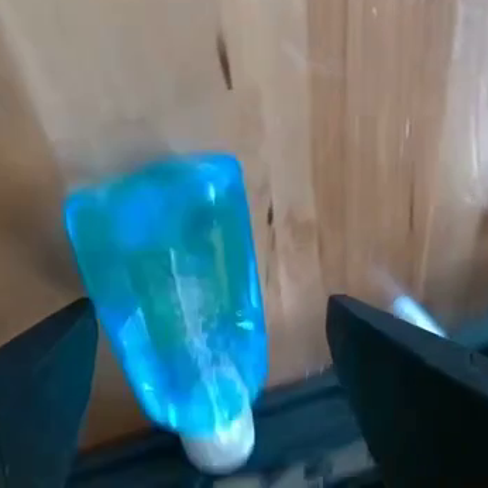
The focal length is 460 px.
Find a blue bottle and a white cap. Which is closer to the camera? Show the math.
Blue bottle: at (157, 222), depth ≈ 8.7 cm
White cap: at (219, 453), depth ≈ 12.6 cm
Compare the depths: 8.7 < 12.6
Closer: blue bottle
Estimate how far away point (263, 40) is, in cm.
8.0
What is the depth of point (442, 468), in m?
0.068
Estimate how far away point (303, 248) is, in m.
0.109
